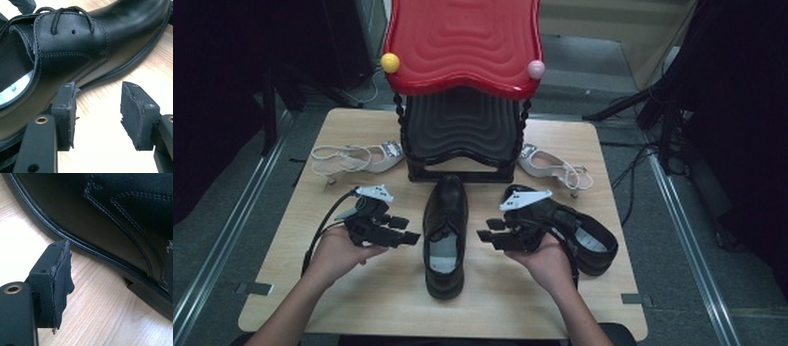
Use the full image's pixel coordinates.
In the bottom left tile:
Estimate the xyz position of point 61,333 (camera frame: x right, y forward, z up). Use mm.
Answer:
(-19, 150, -56)

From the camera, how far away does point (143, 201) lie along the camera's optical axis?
96 millimetres

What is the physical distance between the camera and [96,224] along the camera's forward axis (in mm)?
141

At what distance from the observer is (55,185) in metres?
0.140

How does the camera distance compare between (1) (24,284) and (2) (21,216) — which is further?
(2) (21,216)

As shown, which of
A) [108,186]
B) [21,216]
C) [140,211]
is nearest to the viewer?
[140,211]

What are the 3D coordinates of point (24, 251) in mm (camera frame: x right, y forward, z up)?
(-50, 162, 7)

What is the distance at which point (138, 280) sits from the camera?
15.6 centimetres

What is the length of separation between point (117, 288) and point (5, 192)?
0.131m

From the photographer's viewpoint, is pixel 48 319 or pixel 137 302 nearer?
pixel 48 319

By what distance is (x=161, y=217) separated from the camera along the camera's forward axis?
3.69 inches

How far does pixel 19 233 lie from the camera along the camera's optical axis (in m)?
0.165

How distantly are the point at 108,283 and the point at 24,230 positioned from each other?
0.282 ft

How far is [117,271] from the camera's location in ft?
0.546

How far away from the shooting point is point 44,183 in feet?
0.478

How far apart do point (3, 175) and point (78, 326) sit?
0.143 m

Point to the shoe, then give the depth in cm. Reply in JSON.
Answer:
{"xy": [133, 202], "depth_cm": 10.2}

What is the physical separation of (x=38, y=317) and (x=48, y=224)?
102 mm
